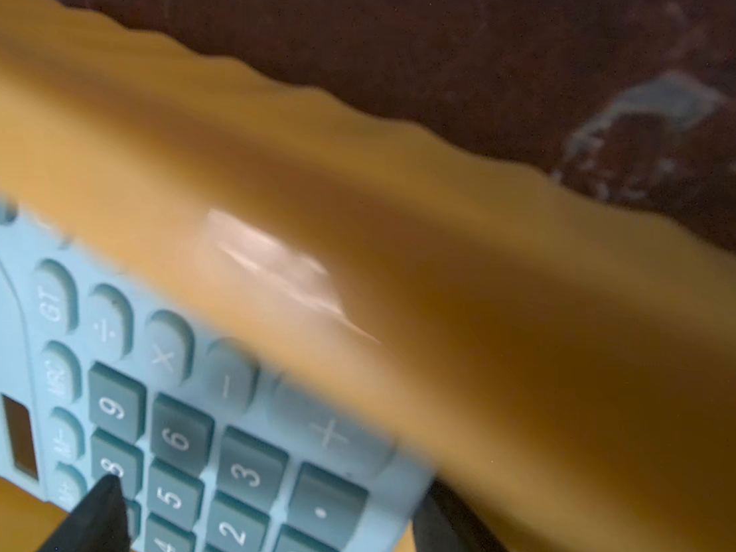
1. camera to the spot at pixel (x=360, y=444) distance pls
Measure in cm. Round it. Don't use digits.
nine centimetres
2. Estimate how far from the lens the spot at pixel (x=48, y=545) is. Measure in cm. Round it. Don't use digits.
seven centimetres
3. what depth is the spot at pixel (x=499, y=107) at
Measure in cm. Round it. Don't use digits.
seven centimetres
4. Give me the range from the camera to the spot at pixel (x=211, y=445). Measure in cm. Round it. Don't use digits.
ten centimetres
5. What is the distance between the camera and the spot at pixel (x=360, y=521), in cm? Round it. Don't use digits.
ten centimetres
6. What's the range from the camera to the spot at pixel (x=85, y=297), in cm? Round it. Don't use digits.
eight centimetres
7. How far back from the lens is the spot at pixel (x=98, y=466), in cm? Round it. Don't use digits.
eleven centimetres
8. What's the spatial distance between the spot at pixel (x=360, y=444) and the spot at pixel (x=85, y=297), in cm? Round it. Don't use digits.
six centimetres
